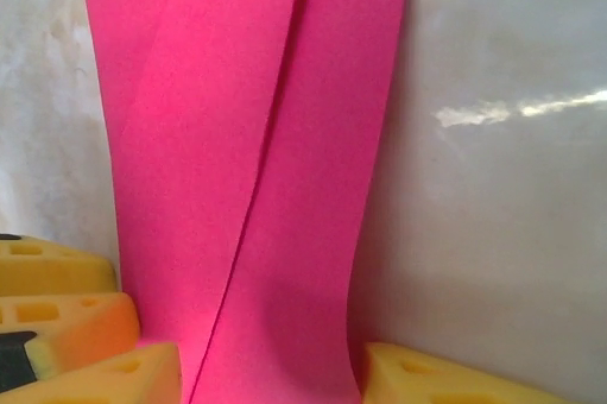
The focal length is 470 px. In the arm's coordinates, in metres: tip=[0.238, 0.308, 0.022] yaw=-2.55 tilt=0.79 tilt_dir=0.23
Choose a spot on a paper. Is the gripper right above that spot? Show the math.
Paper: pixel (274, 397)
Spot straight below the gripper: (297, 349)
Gap right in the picture ≈ -0.006 m
Gap up in the picture ≈ -0.014 m
Picture right, in the arm's axes = (cos(yaw), sin(yaw)) = (cos(-2.55), sin(-2.55)) = (-0.830, -0.558)
Picture up, in the arm's axes = (-sin(yaw), cos(yaw)) = (0.558, -0.830)
Move = gap right × picture right + gap up × picture up = -0.006 × (-0.830, -0.558) + (-0.014) × (0.558, -0.830) = (-0.003, 0.015) m
Goal = tip + move = (0.238, 0.308) + (-0.003, 0.015) = (0.235, 0.323) m
Distance to move = √((-0.003)² + 0.015²) = 0.015 m
Lined up (within 0.02 m)? 0.015 < 0.02, so yes
